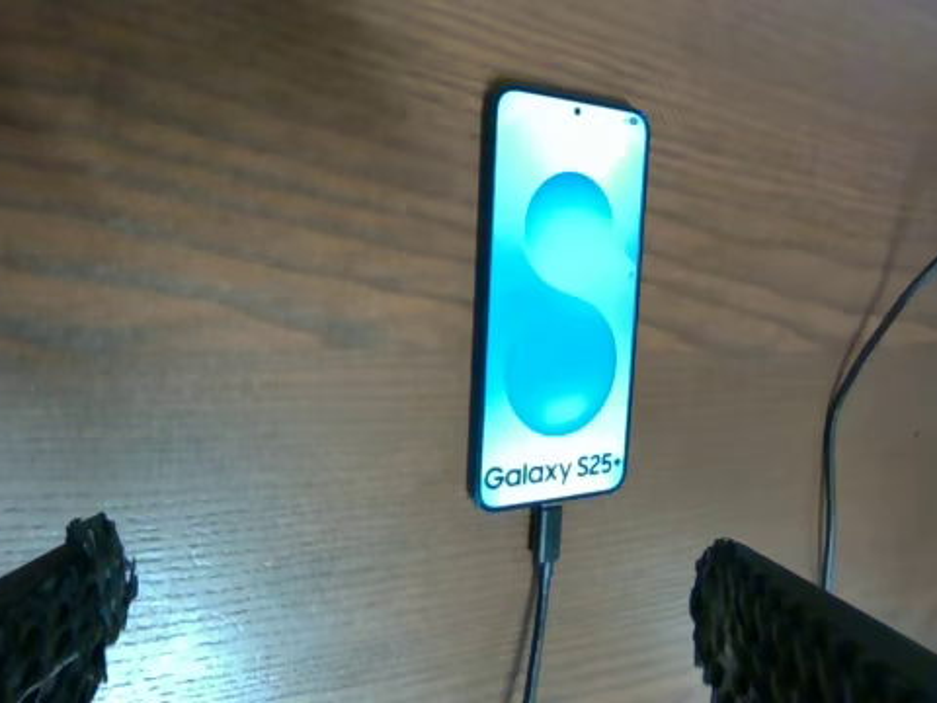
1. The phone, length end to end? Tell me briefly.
6.2 inches or so.
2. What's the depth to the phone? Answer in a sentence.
Its depth is about 9.4 inches.
